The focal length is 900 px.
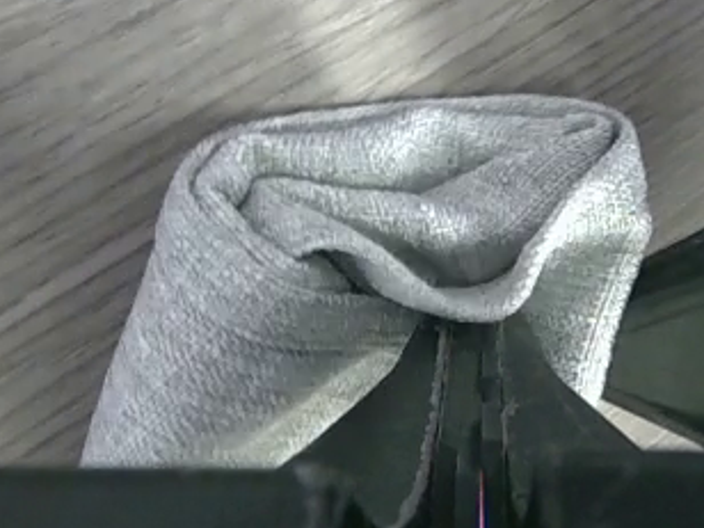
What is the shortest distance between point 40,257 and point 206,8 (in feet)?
0.14

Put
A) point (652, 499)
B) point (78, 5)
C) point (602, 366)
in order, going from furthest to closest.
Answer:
point (602, 366) > point (78, 5) > point (652, 499)

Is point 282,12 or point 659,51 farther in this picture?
point 659,51

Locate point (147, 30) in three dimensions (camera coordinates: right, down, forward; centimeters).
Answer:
(-2.7, -3.2, 12.6)

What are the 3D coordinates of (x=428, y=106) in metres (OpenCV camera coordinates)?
(0.012, -0.025, 0.142)

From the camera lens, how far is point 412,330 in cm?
13.5

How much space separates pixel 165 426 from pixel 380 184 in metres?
0.05

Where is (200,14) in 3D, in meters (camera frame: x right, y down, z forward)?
(-0.021, -0.035, 0.127)

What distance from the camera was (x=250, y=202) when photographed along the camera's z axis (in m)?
0.13

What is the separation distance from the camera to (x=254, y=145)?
13.2 cm

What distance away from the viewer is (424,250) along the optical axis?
0.450 ft

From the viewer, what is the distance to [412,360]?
4.45 inches

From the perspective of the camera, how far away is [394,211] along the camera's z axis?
0.14m

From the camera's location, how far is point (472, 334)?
124 millimetres

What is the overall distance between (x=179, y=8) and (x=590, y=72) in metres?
0.07

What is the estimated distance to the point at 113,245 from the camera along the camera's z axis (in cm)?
13.6

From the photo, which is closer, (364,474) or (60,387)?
(364,474)

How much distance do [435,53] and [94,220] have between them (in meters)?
0.06

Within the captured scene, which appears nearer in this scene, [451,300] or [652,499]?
[652,499]

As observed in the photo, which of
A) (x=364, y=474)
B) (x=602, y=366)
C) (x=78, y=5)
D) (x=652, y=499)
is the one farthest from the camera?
(x=602, y=366)

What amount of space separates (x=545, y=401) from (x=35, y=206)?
7.5 centimetres

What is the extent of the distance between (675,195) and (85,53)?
0.11 meters

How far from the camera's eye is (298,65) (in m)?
0.14
